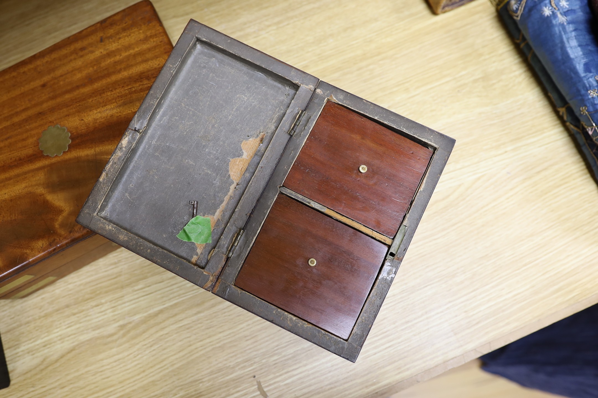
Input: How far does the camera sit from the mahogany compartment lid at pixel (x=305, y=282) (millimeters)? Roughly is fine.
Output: 392 millimetres
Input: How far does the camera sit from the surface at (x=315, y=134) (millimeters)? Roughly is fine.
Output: 403 millimetres
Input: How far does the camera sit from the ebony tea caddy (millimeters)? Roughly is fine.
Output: 394 millimetres
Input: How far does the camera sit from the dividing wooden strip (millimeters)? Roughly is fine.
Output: 394 millimetres
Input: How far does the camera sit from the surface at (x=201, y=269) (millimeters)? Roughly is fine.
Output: 386 millimetres
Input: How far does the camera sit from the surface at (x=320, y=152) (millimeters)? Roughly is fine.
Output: 402 millimetres
